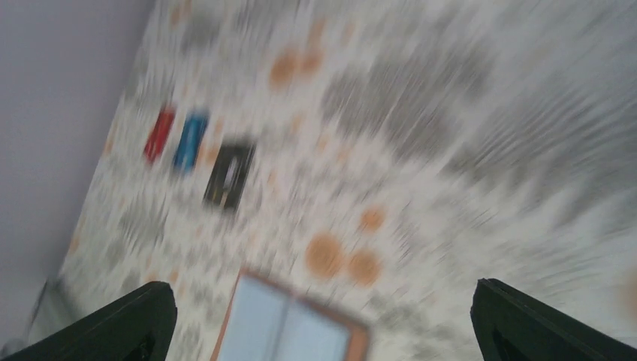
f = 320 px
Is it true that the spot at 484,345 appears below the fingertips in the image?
Yes.
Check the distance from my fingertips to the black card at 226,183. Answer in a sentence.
The distance from the fingertips to the black card at 226,183 is 31.4 cm.
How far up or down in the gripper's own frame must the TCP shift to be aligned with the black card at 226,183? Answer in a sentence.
The up/down offset of the black card at 226,183 from the tool axis, in the tool frame, is 9.4 cm down.
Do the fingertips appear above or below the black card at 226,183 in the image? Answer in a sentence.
In the image, the fingertips are below the black card at 226,183.
